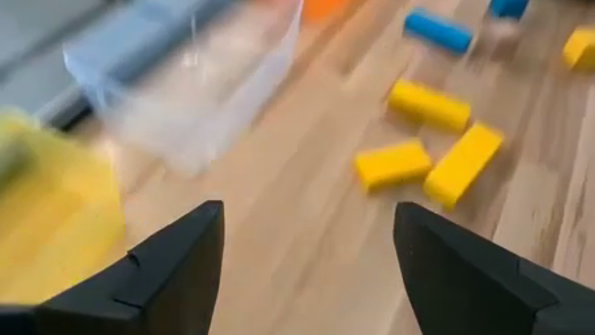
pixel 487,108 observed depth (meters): 0.431
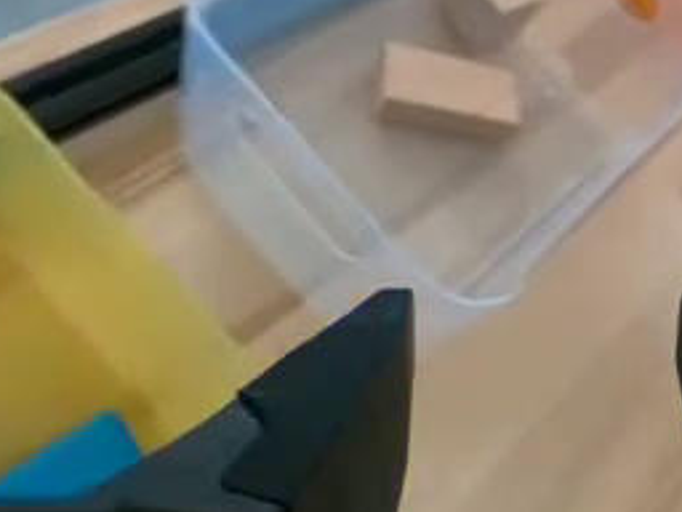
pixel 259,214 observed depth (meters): 0.300
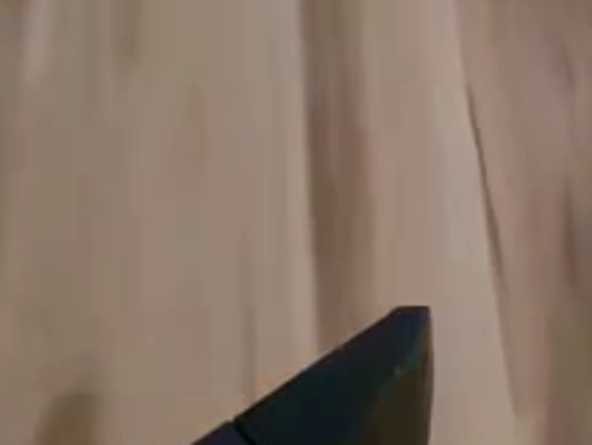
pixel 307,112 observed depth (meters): 0.245
